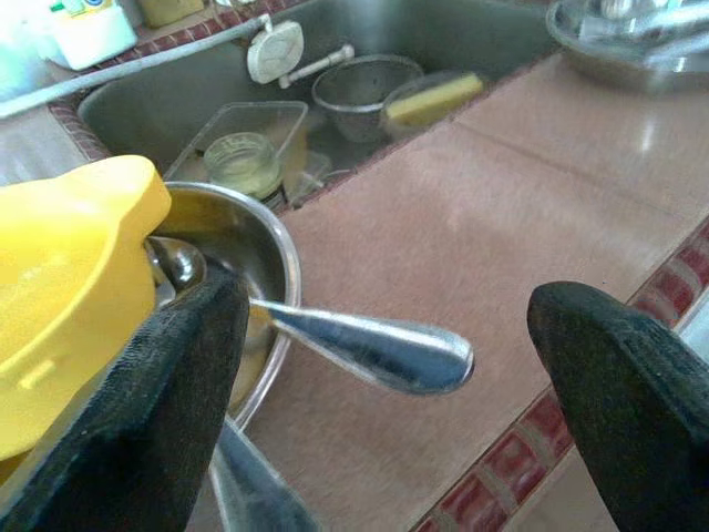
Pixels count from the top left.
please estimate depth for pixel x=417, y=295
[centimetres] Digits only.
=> 18.9
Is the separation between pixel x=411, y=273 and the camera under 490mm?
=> yes
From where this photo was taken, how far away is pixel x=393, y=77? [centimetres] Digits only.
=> 55.8
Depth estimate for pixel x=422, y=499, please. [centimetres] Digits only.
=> 13.8
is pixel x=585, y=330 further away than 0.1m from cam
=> no
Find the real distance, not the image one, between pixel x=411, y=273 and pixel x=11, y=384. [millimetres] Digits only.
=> 144
